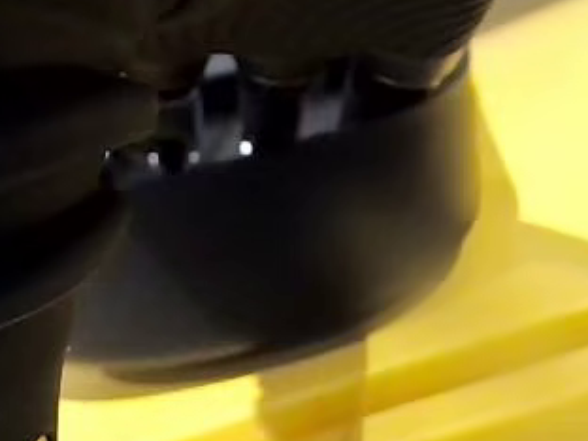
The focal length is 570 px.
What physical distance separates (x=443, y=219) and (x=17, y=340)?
131mm

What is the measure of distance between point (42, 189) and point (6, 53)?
13 mm

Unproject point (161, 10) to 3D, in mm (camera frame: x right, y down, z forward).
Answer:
(-15, -24, 66)

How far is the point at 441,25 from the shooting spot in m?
0.089

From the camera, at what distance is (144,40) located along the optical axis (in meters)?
0.066

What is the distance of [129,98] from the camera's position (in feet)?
0.208

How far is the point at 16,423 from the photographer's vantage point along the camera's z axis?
0.200 ft

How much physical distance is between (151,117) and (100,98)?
0.012 metres

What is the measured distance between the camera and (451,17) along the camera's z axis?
88 mm

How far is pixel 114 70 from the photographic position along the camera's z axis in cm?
6.2

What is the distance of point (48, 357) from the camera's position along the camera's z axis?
0.063m

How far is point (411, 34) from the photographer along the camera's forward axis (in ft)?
0.297

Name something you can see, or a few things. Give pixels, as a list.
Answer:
- housing (298, 253)

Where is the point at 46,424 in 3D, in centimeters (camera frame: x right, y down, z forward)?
(-3.2, 2.6, 6.7)
